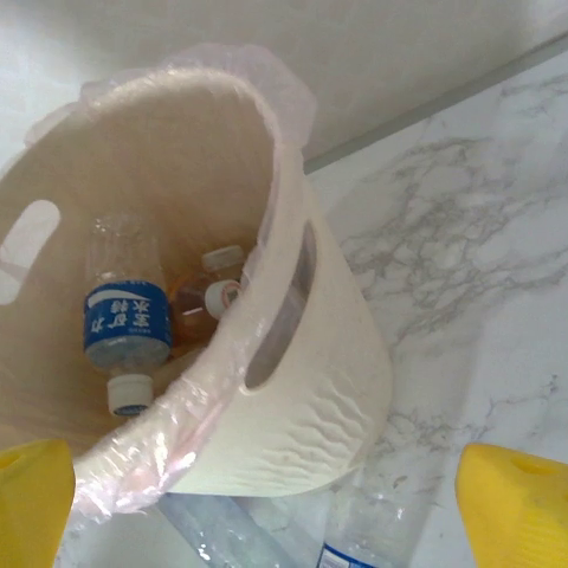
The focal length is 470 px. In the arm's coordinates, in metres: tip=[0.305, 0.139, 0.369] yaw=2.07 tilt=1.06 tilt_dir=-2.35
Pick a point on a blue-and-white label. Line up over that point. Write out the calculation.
Blue-and-white label: pixel (122, 308)
Spot straight below the gripper: (475, 551)
Error right in the image ≈ -0.174 m
Error up in the image ≈ 0.142 m
Image right, in the arm's axes = (cos(yaw), sin(yaw)) = (cos(2.07), sin(2.07)) = (-0.479, 0.878)
Image up, in the arm's axes = (-sin(yaw), cos(yaw)) = (-0.878, -0.479)
Move = error right × image right + error up × image up = -0.174 × (-0.479, 0.878) + 0.142 × (-0.878, -0.479) = (-0.041, -0.221) m
New position = tip + move = (0.305, 0.139) + (-0.041, -0.221) = (0.264, -0.082) m
Length of the move = √((-0.041)² + (-0.221)²) = 0.225 m
Already lined up (within 0.02 m)? 0.225 ≥ 0.02, so no
